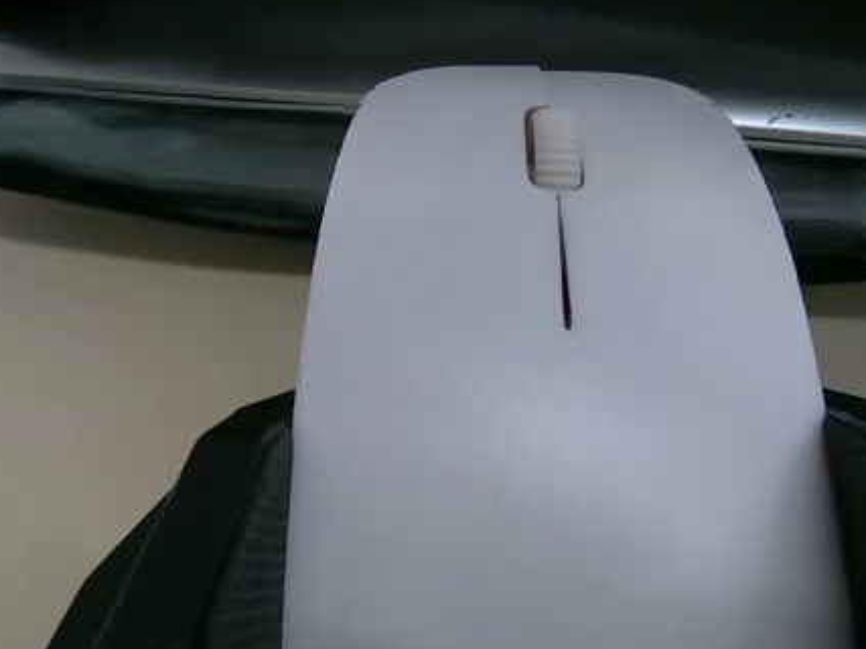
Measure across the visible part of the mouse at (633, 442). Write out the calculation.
Actual size ≈ 5.3 cm
Endpoints: (295, 442), (820, 442)
Size in pixels = 820 − 295 = 525 px
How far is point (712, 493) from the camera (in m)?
0.076
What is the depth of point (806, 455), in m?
0.080
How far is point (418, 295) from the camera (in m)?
0.087
